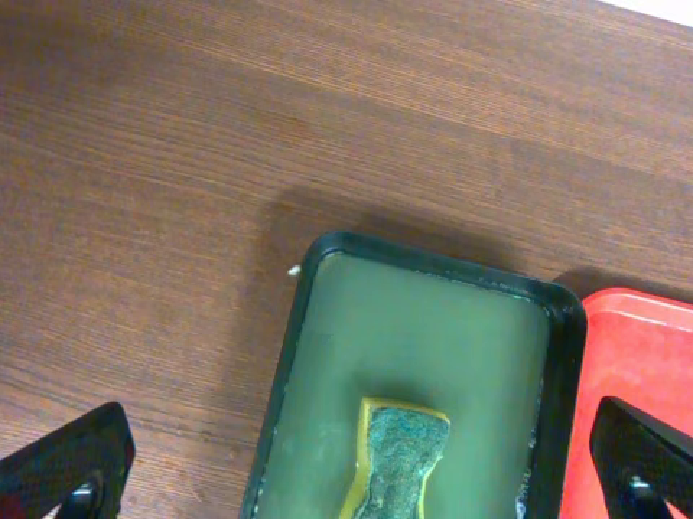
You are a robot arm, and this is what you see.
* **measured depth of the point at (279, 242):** 33.7cm
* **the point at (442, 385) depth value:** 32.1cm
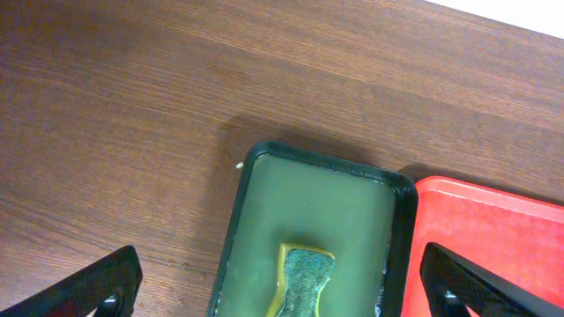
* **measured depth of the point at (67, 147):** 31.6cm
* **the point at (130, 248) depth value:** 9.2cm
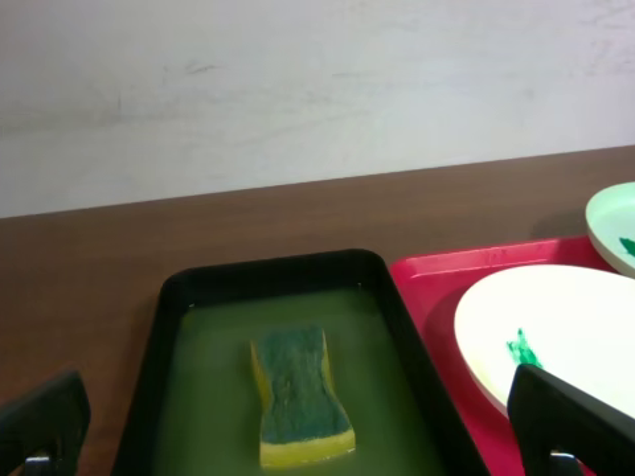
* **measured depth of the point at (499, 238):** 46.6cm
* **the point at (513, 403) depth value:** 9.3cm
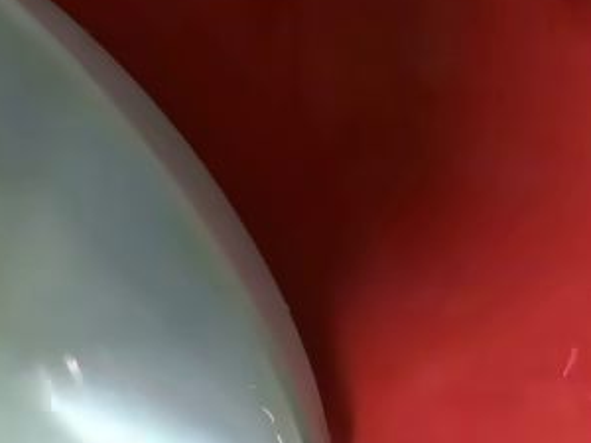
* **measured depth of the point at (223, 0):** 8.2cm
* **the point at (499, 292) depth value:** 8.3cm
